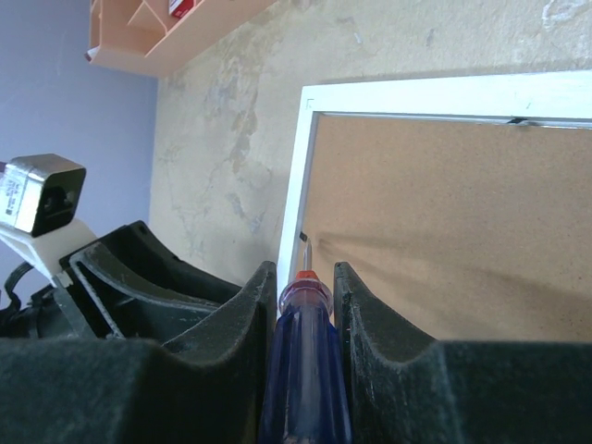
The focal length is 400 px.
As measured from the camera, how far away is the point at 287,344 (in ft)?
0.36

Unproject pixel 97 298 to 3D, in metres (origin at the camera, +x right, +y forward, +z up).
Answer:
(-0.116, 0.238, -0.045)

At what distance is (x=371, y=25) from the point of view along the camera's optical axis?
218 mm

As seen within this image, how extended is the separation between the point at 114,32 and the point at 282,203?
308mm

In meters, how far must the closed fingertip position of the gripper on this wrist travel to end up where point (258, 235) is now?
0.17

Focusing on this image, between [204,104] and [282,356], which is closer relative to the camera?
[282,356]

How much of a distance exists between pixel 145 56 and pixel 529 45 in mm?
421

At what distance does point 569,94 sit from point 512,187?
0.04 m

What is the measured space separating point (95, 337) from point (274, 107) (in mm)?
195

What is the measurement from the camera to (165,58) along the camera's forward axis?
462mm

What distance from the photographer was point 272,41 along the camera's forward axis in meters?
0.31

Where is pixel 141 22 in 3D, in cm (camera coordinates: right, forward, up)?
(-16.4, 43.6, 21.3)

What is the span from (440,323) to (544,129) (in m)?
0.09

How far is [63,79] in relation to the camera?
1.771ft

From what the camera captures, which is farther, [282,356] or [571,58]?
[571,58]

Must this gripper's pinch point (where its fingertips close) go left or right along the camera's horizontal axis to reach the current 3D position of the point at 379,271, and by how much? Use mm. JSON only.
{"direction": "right", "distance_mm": 38}

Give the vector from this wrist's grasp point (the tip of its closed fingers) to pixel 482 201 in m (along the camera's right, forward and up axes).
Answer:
(0.068, 0.004, 0.026)

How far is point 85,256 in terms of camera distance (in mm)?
235

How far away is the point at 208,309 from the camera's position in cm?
24.9

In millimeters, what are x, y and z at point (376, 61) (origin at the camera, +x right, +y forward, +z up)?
(43, 214, 86)

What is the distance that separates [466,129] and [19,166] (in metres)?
0.23

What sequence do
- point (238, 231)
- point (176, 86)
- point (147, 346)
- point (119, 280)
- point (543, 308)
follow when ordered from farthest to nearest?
1. point (176, 86)
2. point (238, 231)
3. point (119, 280)
4. point (543, 308)
5. point (147, 346)

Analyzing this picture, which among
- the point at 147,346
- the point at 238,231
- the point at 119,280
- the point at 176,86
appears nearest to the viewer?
the point at 147,346

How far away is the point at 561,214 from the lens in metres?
0.13

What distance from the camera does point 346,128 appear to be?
22.2cm

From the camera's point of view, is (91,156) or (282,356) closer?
(282,356)

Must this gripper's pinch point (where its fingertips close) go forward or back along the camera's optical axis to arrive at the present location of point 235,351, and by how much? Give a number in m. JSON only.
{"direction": "back", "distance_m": 0.080}
